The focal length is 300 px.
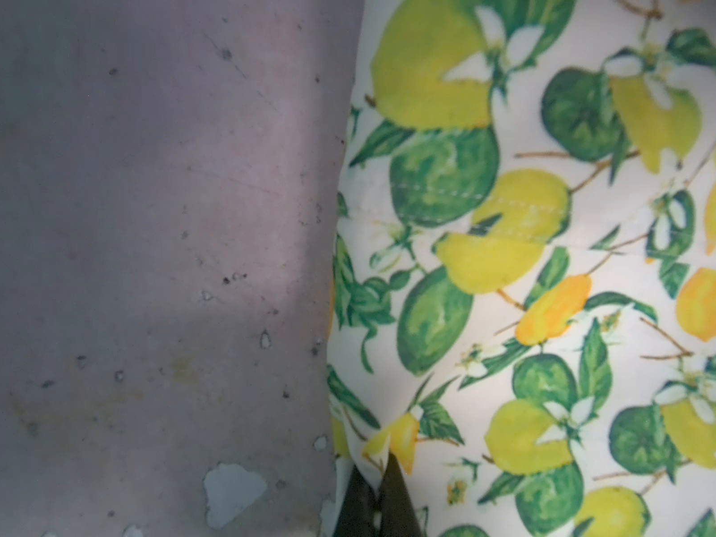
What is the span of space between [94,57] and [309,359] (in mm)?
98

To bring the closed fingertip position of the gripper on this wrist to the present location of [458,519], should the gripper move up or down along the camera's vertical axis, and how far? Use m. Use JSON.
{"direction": "down", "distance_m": 0.019}

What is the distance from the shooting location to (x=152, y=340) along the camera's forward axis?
0.092 m

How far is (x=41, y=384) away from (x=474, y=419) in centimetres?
12.5

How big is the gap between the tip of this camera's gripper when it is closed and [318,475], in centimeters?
2.0

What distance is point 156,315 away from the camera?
0.300 feet

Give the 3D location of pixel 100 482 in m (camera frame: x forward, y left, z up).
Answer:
(0.092, 0.076, -0.060)

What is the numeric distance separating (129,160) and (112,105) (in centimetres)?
1.4

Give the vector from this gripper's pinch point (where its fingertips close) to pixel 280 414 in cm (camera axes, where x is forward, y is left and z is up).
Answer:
(0.1, 3.0, 1.2)

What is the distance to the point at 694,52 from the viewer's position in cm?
6.5

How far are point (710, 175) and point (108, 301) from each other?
163mm

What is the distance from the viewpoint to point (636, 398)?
0.087m

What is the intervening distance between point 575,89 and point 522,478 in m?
0.101

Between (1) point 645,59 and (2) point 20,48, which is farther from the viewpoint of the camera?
(2) point 20,48

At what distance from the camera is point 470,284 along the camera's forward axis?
7.3 cm

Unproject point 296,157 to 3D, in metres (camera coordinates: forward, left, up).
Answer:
(0.092, 0.018, 0.030)

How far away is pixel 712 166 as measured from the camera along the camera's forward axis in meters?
0.069

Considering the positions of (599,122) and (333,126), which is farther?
(333,126)

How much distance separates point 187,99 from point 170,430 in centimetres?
9.1

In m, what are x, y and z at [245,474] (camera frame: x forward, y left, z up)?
(0.094, 0.035, -0.060)

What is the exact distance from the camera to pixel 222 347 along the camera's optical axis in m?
0.092

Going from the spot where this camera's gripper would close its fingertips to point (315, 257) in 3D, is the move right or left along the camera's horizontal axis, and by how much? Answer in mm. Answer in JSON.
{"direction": "left", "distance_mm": 19}

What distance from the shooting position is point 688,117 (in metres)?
0.066

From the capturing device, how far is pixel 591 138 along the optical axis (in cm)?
6.6
